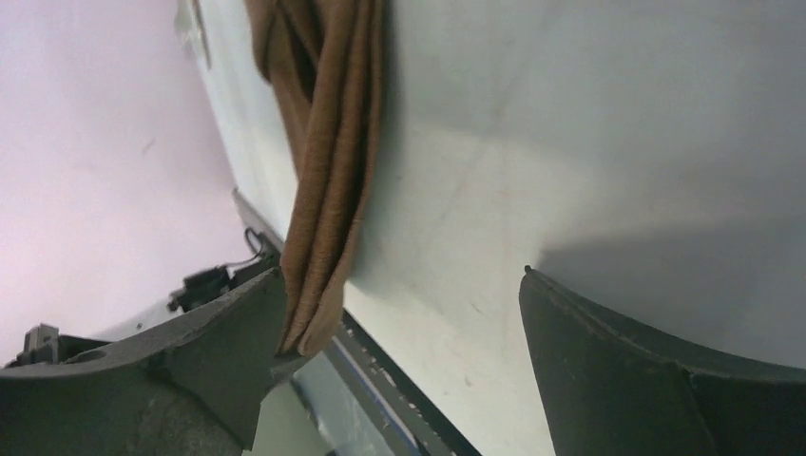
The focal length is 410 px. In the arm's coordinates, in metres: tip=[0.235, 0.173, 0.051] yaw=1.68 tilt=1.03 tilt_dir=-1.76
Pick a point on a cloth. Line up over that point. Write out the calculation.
Cloth: at (295, 57)
Where the gripper would land: (489, 237)
Error right in the picture ≈ -0.143 m
Error up in the picture ≈ 0.043 m
Picture right, in the arm's axes = (cos(yaw), sin(yaw)) = (cos(1.68), sin(1.68)) = (-0.109, 0.994)
Picture up, in the arm's axes = (-sin(yaw), cos(yaw)) = (-0.994, -0.109)
Move = error right × picture right + error up × picture up = -0.143 × (-0.109, 0.994) + 0.043 × (-0.994, -0.109) = (-0.027, -0.147) m
Goal = tip + move = (0.235, 0.173) + (-0.027, -0.147) = (0.208, 0.026) m
Distance to move = √((-0.027)² + (-0.147)²) = 0.149 m
Lined up to begin with (within 0.02 m)? 0.149 ≥ 0.02, so no
